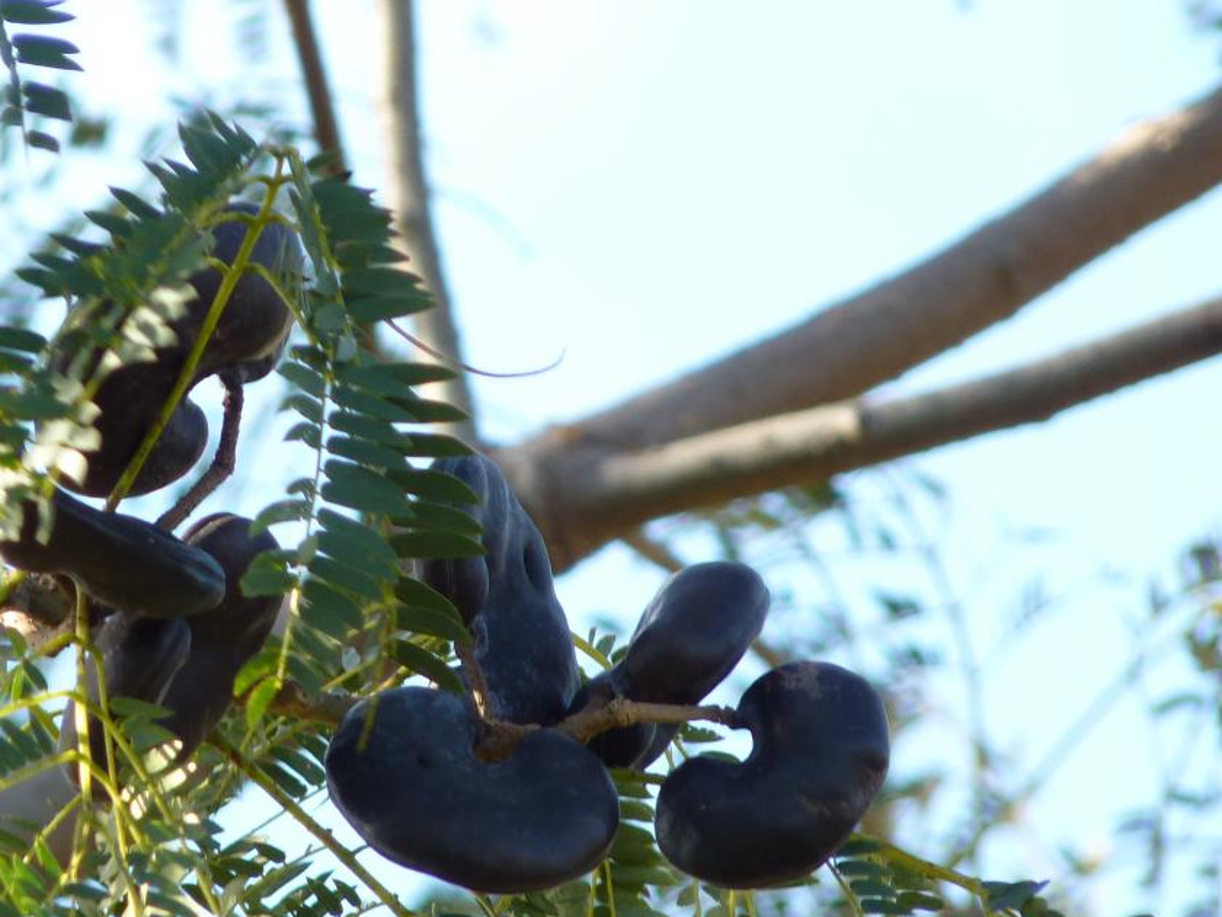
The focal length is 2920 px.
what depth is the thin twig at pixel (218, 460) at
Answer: The depth is 79.9 cm.
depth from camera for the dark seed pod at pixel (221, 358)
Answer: Maybe 80.0 cm.
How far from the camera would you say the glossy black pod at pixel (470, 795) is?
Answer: Maybe 74.5 cm.
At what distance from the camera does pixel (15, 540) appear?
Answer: About 69.9 cm.
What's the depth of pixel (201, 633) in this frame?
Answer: Around 78.3 cm.
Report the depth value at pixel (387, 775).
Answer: Maybe 74.7 cm.
